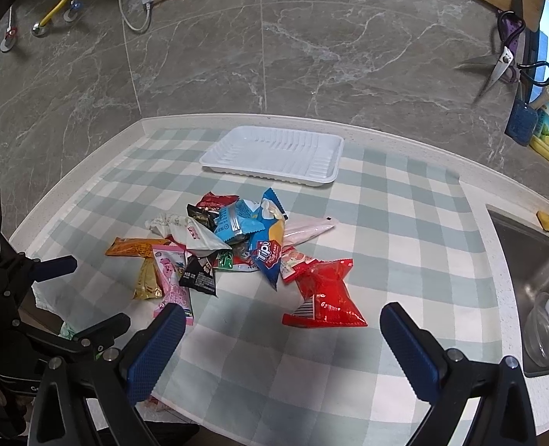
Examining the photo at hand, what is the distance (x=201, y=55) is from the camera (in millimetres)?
477

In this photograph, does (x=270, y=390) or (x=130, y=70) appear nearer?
(x=270, y=390)

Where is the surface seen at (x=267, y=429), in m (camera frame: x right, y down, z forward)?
(-0.009, 0.192, 0.159)

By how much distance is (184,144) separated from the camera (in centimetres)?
58.8

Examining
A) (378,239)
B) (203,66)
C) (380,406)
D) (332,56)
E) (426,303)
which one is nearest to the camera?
(380,406)

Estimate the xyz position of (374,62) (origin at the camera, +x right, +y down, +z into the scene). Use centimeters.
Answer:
(19.8, -33.3, 37.2)

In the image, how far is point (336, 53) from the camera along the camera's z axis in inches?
15.28

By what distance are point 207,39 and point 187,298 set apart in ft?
1.897

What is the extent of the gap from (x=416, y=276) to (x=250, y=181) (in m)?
0.324

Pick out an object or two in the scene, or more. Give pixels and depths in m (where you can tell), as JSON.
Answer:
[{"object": "steel sink", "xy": [544, 286]}, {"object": "empty white tray", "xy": [274, 154], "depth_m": 0.508}, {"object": "red bag", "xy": [326, 297], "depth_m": 0.204}, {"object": "blue Tipo packet", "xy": [266, 252], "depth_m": 0.260}]

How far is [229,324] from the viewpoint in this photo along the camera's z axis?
0.806ft

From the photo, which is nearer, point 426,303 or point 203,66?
point 426,303

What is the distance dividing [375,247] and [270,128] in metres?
0.385

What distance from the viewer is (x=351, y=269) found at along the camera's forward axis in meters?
0.291

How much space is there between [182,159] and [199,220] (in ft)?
0.932

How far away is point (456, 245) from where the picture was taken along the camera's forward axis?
303mm

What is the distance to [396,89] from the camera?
0.392 meters

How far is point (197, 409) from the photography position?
173 millimetres
